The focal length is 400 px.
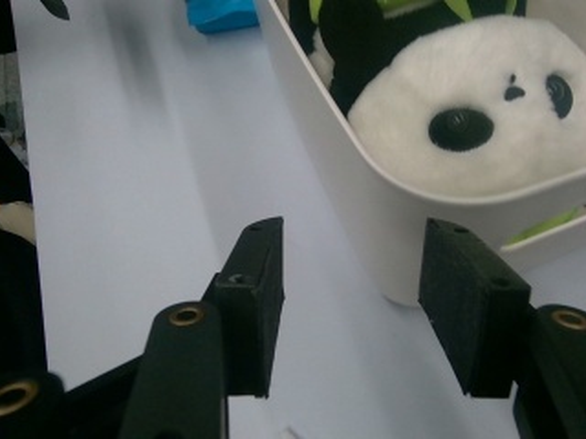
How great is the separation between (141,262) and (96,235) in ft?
0.156

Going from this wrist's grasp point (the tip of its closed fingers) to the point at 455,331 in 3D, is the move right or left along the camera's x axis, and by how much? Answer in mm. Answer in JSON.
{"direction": "right", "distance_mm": 19}

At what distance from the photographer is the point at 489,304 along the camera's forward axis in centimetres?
6.9

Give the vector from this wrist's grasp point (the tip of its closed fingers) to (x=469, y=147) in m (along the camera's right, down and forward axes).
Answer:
(0.066, -0.042, 0.067)

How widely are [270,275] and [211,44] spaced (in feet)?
1.172

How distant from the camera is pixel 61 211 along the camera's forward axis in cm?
32.1

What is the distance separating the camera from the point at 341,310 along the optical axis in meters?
0.251

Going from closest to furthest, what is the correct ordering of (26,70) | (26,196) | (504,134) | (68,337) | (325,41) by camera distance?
1. (504,134)
2. (325,41)
3. (68,337)
4. (26,70)
5. (26,196)

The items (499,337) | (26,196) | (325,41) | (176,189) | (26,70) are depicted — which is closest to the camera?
(499,337)

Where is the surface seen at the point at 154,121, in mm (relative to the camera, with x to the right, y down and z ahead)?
(-119, -85, 350)

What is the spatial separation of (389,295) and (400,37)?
5.72 inches

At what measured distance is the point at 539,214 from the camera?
0.467 feet

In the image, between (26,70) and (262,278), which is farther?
(26,70)

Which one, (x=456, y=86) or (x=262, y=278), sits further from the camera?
(x=456, y=86)

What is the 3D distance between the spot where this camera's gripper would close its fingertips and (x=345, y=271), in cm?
15.4

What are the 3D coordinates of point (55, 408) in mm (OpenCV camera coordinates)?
(-32, 26, 55)

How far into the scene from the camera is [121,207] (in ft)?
1.028

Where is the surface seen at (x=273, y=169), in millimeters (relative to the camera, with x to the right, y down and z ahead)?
(-14, -39, 308)

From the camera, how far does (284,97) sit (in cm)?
33.0

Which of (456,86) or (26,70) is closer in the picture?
(456,86)

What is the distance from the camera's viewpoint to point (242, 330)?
75 mm

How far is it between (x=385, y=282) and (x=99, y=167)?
0.253m

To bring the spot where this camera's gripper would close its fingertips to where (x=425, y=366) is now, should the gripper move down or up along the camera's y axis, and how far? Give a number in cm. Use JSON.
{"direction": "down", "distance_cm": 7.8}

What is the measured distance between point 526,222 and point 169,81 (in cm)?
32.8

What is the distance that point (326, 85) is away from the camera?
0.768 ft

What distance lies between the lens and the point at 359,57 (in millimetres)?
219

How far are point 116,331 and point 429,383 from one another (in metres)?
0.201
